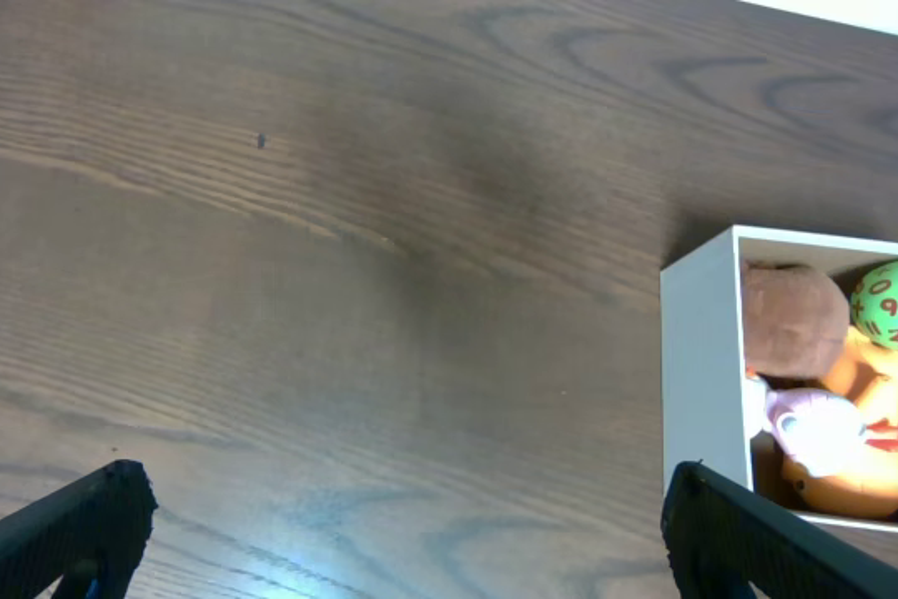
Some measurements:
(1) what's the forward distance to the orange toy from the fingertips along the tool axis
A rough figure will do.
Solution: 20 centimetres
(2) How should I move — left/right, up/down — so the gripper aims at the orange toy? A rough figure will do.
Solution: 32 centimetres to the right and 20 centimetres down
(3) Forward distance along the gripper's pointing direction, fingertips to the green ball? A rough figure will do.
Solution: 26 centimetres
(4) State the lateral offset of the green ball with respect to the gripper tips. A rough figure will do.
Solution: 34 centimetres to the right
